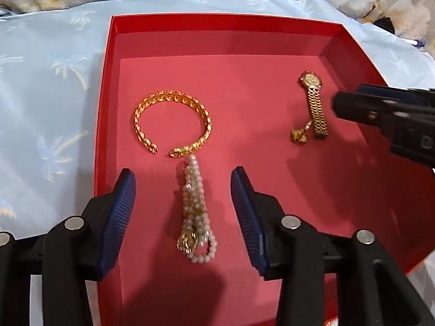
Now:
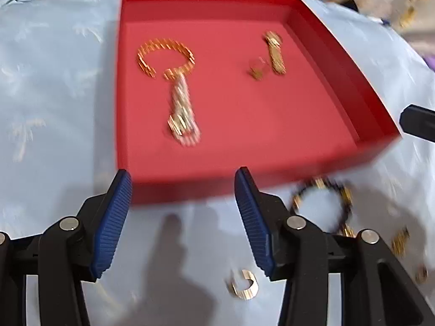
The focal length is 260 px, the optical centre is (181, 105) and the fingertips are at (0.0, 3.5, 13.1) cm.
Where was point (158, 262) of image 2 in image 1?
out of view
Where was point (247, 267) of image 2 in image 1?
out of view
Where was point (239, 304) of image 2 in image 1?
out of view
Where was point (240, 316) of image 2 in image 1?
out of view
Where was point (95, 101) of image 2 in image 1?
[76, 183]
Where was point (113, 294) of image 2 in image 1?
out of view
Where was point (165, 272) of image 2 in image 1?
out of view
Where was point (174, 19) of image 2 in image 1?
[184, 54]
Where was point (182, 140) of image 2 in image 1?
[193, 259]
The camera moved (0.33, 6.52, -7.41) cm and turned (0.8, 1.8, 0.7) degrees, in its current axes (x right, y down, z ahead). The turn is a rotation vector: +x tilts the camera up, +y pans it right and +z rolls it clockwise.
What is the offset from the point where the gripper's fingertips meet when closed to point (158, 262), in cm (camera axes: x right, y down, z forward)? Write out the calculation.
In image 1: out of view, so can't triangulate
Depth by eye ≈ 14.4 cm
Right of the camera ≈ -1.5 cm
Down from the camera ≈ 10.1 cm
From the fingertips = (right, down, depth) - fingertips = (-1.5, 10.1, 14.4) - (0.0, 3.5, 13.1) = (-1.5, 6.6, 1.3) cm
Is that point where the fingertips would close? no
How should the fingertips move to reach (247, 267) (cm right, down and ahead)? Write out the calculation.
In image 1: out of view, so can't triangulate
Depth by eye ≈ 14.5 cm
Right of the camera ≈ 4.4 cm
Down from the camera ≈ 10.8 cm
From the fingertips = (right, down, depth) - fingertips = (4.4, 10.8, 14.5) - (0.0, 3.5, 13.1) = (4.4, 7.3, 1.4) cm
Is that point where the fingertips would close? no
